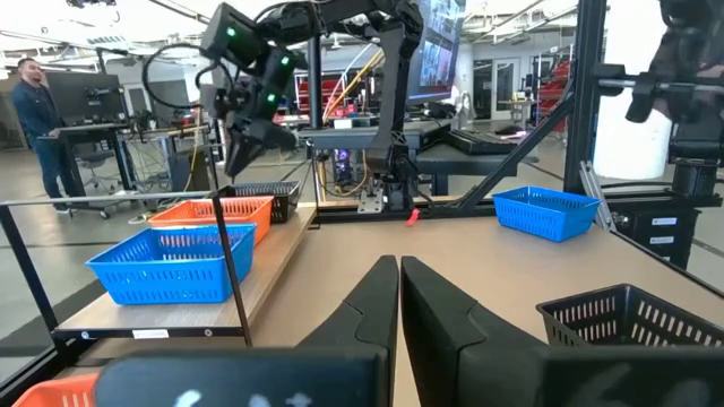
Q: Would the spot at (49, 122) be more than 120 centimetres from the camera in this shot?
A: yes
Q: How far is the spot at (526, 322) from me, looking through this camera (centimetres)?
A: Close to 41.9 centimetres.
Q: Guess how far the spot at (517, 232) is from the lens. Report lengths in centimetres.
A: Close to 67.3 centimetres.
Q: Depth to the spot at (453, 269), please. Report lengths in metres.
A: 0.554 metres.
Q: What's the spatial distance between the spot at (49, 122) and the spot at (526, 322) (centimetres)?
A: 378.5 centimetres
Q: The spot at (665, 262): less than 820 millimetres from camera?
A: yes
